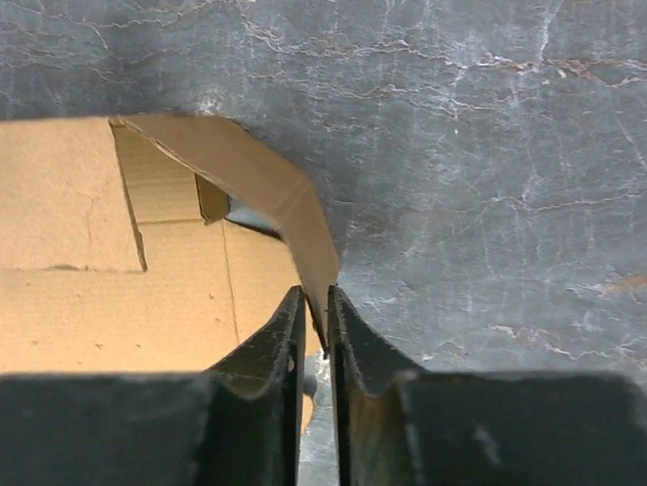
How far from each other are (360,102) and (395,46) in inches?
1.11

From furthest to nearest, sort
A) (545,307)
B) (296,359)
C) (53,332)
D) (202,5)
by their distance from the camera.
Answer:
(53,332), (545,307), (202,5), (296,359)

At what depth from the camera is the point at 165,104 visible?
0.20m

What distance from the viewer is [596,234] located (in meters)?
0.20

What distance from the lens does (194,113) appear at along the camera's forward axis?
0.20 meters

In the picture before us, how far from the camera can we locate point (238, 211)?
0.21m

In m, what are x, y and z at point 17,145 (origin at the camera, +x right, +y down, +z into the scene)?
(-0.092, -0.029, 0.125)

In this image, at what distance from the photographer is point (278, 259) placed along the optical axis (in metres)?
0.22

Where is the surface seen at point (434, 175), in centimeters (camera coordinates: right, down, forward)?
(5.3, -3.2, 20.3)

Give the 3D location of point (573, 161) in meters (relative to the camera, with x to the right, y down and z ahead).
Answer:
(0.117, -0.038, 0.196)

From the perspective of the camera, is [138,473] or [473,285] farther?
[473,285]

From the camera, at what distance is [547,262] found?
0.684 feet

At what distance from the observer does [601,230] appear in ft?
0.66

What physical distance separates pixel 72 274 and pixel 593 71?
0.910 feet

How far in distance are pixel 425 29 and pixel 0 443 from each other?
20.4 cm

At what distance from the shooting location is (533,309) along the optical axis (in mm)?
215

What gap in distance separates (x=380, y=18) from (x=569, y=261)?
147mm

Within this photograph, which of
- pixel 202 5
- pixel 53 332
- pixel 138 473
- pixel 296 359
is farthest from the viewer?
pixel 53 332

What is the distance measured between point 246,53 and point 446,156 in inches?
4.16

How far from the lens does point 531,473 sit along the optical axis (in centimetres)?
2.9

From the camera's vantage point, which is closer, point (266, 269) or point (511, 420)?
point (511, 420)

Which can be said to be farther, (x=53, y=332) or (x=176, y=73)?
(x=53, y=332)

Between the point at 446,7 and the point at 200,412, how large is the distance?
201 mm
